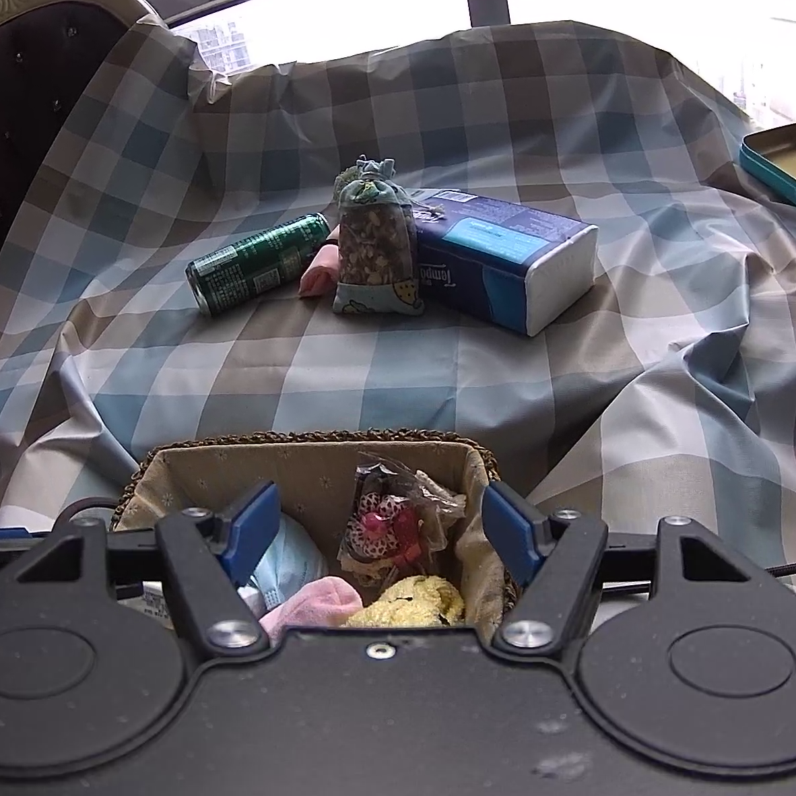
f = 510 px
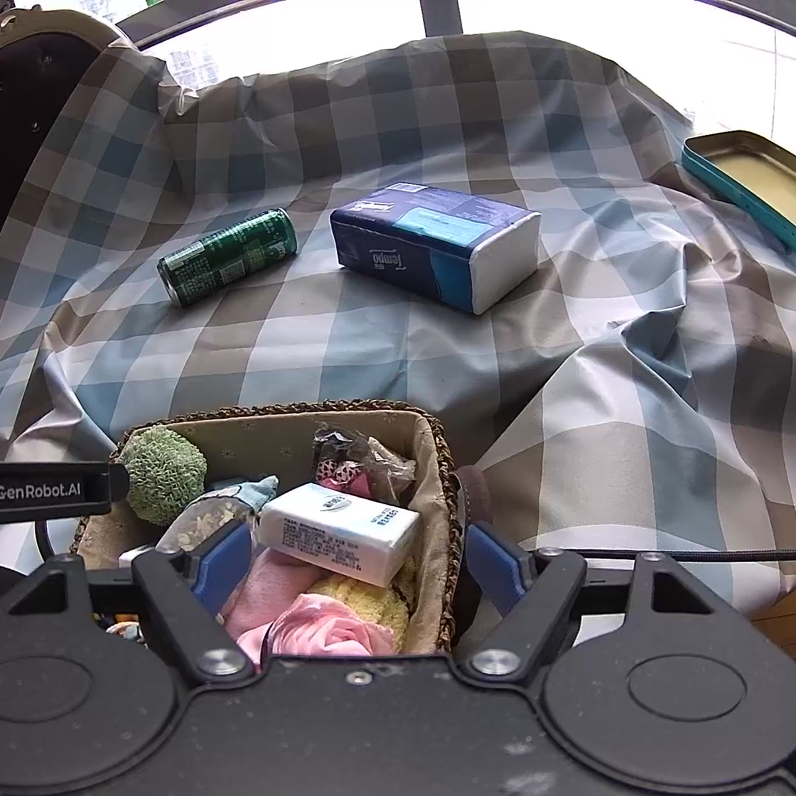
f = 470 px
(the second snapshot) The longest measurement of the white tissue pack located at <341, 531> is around eight centimetres.
